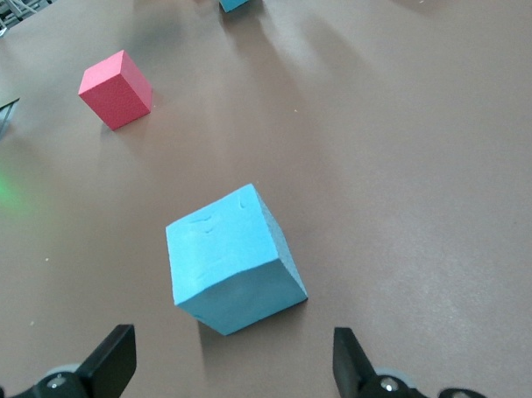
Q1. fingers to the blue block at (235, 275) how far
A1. approx 0.032 m

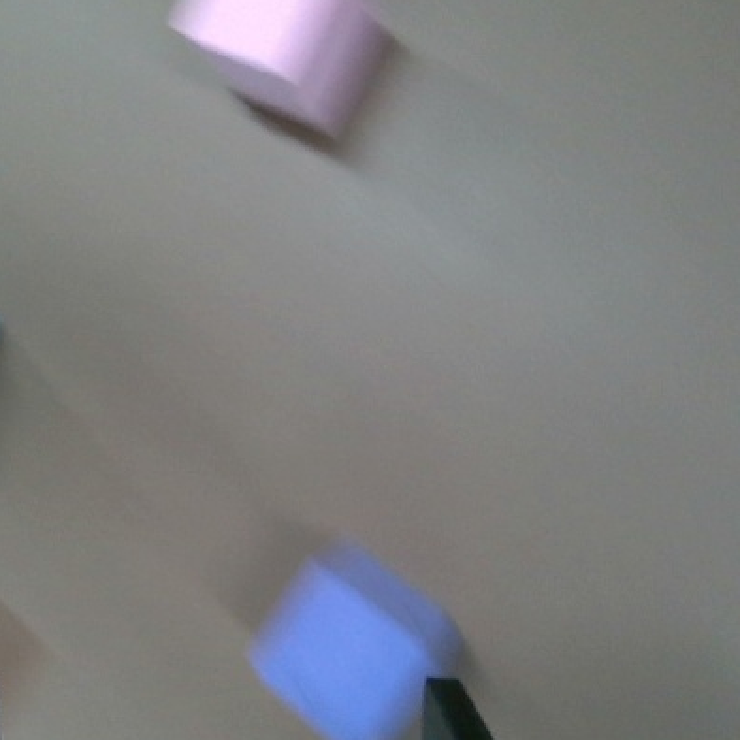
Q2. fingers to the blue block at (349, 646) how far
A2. approx 0.159 m

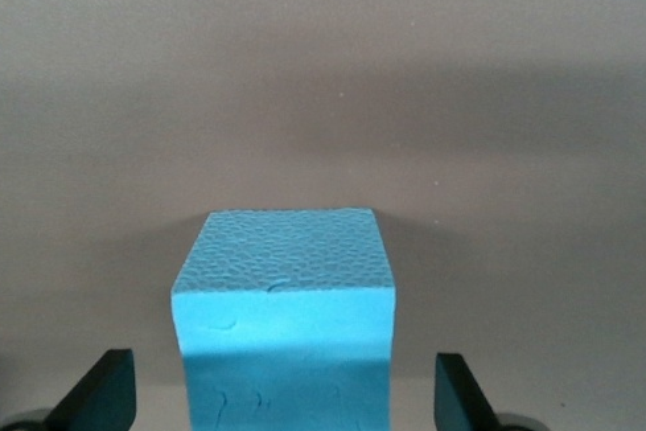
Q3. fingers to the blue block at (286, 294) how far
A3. approx 0.042 m

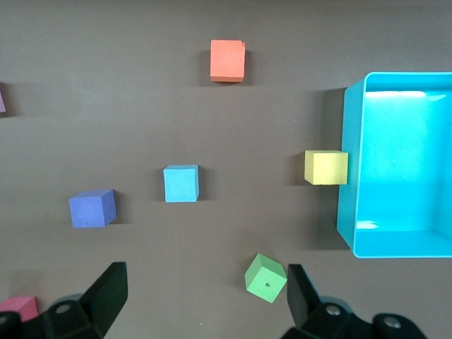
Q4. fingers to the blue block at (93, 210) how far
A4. approx 0.429 m

